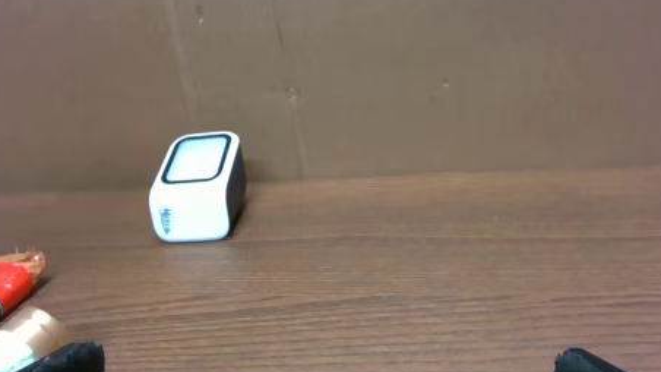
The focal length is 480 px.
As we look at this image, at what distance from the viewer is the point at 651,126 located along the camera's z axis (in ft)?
1.853

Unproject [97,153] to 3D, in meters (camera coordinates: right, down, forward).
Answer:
(-0.349, -0.049, 0.706)

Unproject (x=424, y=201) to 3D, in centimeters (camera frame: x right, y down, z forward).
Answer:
(11.1, 1.8, 56.2)

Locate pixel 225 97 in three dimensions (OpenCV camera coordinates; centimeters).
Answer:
(-14.0, -11.8, 63.7)

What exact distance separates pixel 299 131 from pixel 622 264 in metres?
0.400

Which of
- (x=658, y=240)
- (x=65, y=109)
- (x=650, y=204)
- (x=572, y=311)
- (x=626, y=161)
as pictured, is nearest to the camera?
(x=572, y=311)

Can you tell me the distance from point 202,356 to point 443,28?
1.435 feet

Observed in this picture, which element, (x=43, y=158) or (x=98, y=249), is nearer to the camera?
(x=98, y=249)

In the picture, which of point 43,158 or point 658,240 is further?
point 43,158

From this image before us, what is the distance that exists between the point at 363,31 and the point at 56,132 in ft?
1.571

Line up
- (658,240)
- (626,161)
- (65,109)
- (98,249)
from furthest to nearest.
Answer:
(65,109) > (626,161) > (98,249) > (658,240)

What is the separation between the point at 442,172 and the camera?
0.630 metres

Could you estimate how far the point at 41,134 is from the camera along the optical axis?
70.9 centimetres

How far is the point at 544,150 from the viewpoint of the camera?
597 mm

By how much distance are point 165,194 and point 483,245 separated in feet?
1.111

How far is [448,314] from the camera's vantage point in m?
0.380

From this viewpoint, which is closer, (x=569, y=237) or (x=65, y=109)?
(x=569, y=237)

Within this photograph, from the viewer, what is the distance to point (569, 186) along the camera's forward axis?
55.5 cm

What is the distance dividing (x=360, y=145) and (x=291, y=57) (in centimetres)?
14.3

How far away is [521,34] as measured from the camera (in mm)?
547

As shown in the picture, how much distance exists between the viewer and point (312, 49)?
23.31 inches

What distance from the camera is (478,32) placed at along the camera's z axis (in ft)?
1.816

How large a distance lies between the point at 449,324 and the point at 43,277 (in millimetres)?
423
